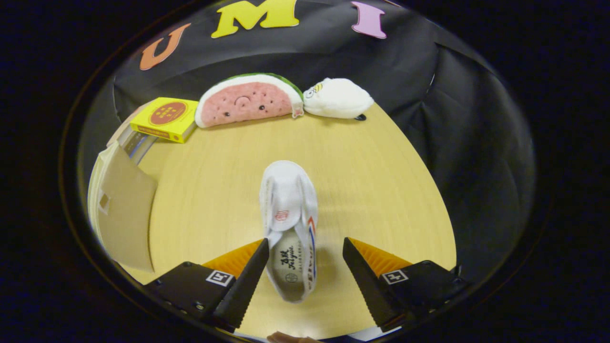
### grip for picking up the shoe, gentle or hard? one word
Gentle

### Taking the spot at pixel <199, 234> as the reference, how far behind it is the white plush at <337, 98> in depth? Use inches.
6.4 inches

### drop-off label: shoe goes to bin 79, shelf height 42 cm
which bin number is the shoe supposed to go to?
The shoe goes to bin 79.

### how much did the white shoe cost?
I can't tell the shoe's price from a photo.

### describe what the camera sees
A fisheye view of a two-fingered gripper over a light wood table with a white shoe in the middle, plush toys and a yellow box behind it, and colored letters on a black backdrop.

